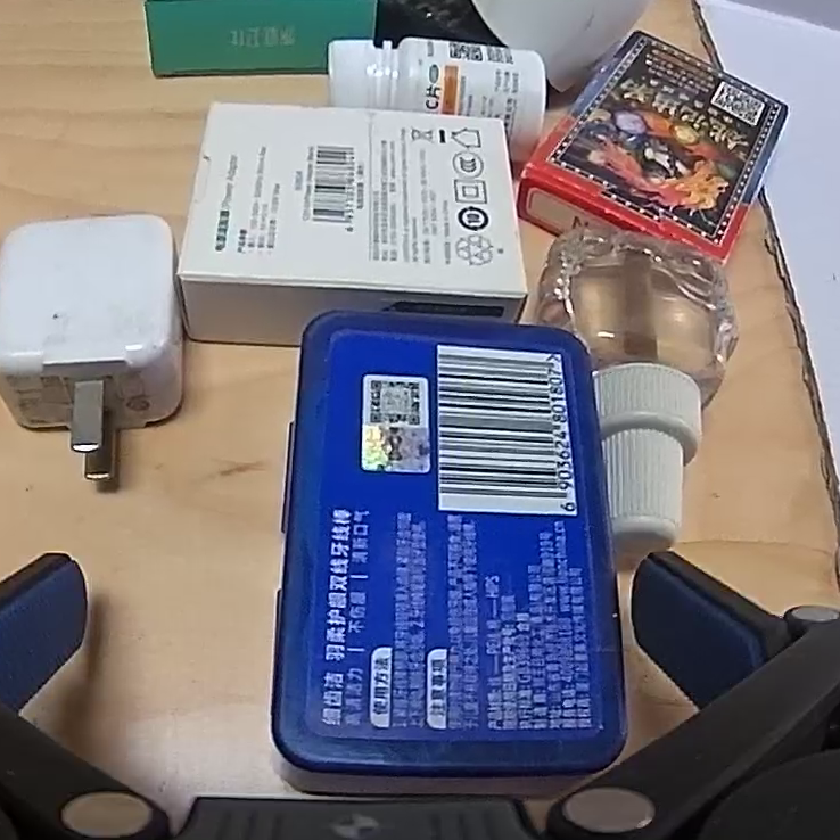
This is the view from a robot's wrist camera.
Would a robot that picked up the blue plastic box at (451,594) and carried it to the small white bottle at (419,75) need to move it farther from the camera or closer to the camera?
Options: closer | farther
farther
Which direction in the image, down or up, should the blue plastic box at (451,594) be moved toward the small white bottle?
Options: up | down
up
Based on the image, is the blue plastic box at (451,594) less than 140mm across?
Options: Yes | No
Yes
